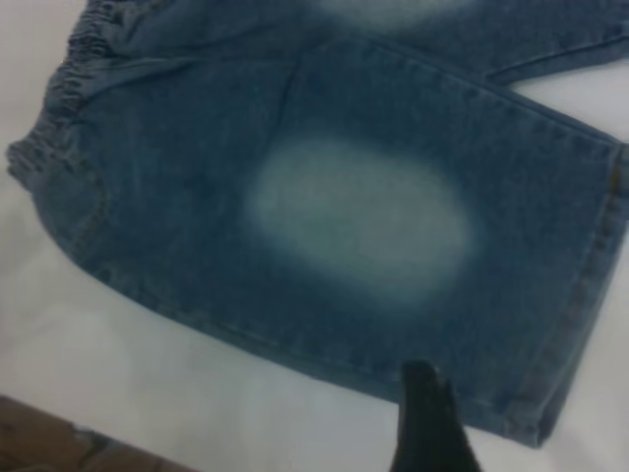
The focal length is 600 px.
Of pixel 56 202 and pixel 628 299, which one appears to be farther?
pixel 56 202

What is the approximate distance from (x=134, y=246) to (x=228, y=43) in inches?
7.34

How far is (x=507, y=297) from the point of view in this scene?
1.202ft

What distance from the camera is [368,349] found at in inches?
15.27

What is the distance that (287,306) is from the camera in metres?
0.416

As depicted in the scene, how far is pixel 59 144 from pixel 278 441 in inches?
13.00

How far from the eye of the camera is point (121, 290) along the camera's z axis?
480 mm

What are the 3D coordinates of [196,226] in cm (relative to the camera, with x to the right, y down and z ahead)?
(-8.8, -1.2, 46.5)

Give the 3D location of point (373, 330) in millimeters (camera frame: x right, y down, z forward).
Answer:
(42, 58, 390)

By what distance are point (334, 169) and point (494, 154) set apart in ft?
0.361

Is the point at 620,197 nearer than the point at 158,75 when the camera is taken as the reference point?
Yes

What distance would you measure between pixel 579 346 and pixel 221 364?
236 mm

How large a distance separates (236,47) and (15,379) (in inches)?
13.10

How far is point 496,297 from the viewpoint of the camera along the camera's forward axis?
0.369 meters

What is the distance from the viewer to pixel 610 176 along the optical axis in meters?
0.365

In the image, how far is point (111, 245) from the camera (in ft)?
1.615

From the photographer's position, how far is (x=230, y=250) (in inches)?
17.58

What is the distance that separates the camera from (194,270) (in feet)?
1.491

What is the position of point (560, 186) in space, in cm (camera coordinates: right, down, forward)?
(15.6, -3.4, 37.4)

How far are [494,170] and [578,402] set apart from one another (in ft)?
0.490
